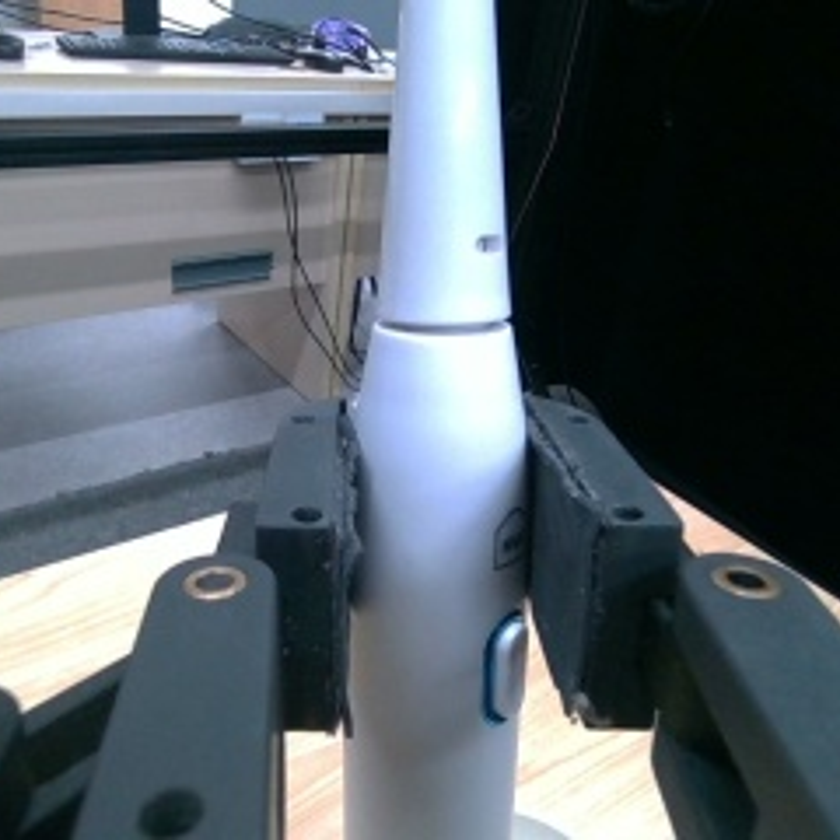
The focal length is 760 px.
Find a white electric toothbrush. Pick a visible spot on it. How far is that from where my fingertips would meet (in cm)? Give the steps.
Where the fingertips would meet: at (418, 470), depth: about 11.4 cm
White electric toothbrush: at (439, 645), depth: about 9.8 cm
Forward = object depth - fingertip depth = 9.8 - 11.4 = -1.6 cm
Right of the fingertips: about 0.1 cm
Down from the fingertips: about 2.2 cm
Straight-line distance = sqrt(forward^2 + right^2 + down^2) = sqrt((-1.6)^2 + 0.1^2 + 2.2^2) = 2.7 cm
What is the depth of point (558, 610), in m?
0.088
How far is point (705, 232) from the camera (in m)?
0.896
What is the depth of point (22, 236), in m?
1.286
